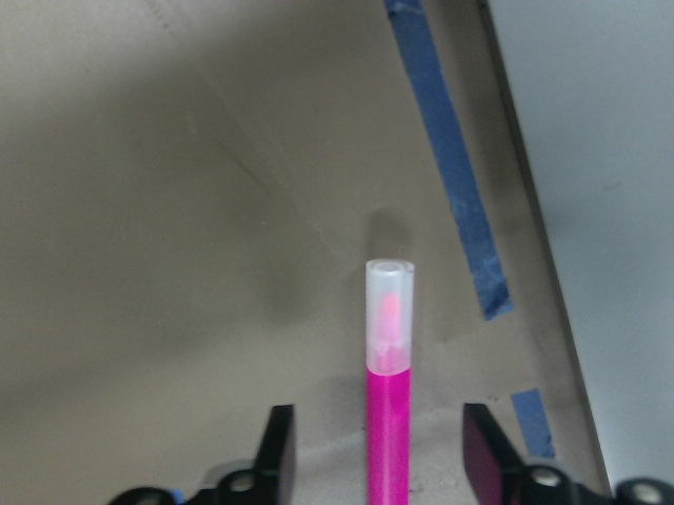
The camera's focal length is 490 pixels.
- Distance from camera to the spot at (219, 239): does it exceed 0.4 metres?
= No.
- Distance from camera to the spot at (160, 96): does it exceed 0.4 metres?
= No.
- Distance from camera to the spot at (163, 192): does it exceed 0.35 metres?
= No.
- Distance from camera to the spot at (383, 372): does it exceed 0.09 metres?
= Yes.
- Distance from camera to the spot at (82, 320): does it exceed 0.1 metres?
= Yes.
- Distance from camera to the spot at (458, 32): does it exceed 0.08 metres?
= Yes.
